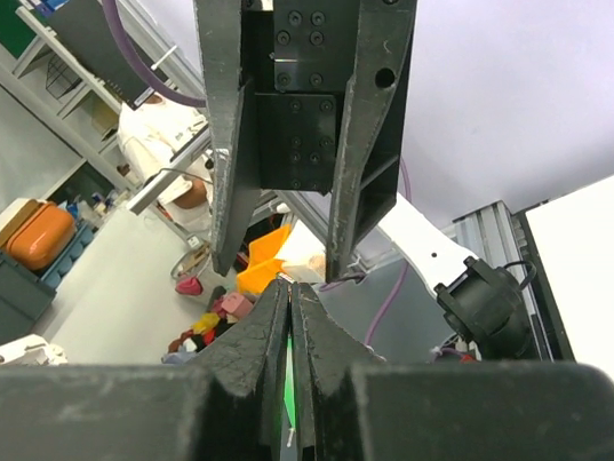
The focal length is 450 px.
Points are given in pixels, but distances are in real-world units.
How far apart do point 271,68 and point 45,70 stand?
297.0 centimetres

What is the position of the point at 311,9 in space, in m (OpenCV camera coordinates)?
(0.002, -0.094, 0.191)

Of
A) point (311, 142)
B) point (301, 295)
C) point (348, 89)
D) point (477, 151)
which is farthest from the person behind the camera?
point (477, 151)

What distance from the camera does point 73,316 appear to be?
2214mm

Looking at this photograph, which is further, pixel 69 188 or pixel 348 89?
pixel 69 188

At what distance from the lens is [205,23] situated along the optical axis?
185 mm

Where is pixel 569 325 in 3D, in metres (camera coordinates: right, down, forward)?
(0.325, 0.117, 0.556)

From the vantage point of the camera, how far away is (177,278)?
2.79 m

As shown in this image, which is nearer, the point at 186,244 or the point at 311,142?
the point at 311,142

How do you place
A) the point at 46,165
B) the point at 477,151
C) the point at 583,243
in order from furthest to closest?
the point at 46,165 → the point at 477,151 → the point at 583,243

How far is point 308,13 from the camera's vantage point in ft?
0.63

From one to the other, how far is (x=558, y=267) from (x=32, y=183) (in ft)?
8.92

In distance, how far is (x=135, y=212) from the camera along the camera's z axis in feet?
3.09

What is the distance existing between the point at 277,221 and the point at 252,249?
0.932 ft

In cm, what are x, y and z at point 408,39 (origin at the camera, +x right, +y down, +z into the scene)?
(3.9, -7.4, 17.5)

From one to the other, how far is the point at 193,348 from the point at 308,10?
244.9 cm

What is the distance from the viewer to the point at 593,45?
0.61 metres

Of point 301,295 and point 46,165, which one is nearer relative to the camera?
point 301,295

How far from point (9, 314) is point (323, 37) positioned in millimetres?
2206

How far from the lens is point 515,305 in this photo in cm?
50.7

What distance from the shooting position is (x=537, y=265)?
65.1 centimetres

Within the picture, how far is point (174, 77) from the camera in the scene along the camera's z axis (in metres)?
0.68

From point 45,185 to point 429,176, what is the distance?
2.51m
